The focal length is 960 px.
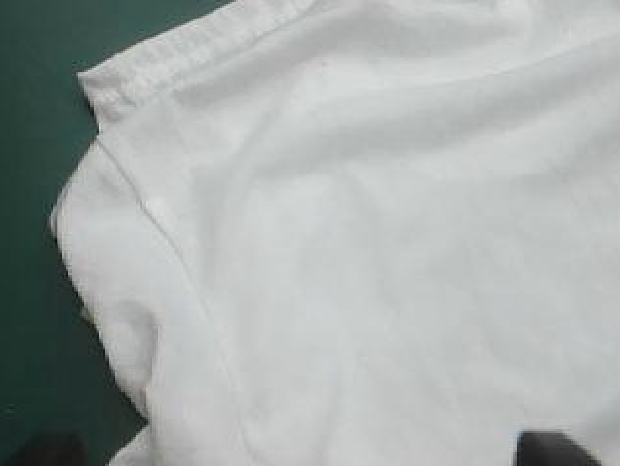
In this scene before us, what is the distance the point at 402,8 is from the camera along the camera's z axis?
433 millimetres

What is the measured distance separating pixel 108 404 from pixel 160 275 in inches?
2.17

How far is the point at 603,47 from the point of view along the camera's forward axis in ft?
1.46

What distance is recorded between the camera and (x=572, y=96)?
43.7 centimetres

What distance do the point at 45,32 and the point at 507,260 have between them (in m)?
0.23

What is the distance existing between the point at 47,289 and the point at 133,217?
1.80 inches

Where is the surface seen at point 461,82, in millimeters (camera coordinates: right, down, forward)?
(67, -67, 430)

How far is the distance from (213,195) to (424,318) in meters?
0.10

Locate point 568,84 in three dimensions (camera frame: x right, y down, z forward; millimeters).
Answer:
(116, -67, 437)

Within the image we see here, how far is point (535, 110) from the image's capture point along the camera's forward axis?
43.3 cm

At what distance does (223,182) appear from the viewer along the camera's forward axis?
408 millimetres

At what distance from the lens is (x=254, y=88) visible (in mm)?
424

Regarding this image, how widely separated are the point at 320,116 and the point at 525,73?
0.10 m

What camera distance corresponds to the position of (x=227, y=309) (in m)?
0.39

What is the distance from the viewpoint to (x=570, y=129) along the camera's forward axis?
431mm

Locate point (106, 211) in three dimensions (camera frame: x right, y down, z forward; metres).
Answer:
(-0.085, -0.009, 0.401)

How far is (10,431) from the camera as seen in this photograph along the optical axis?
1.230ft

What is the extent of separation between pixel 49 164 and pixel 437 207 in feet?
0.55
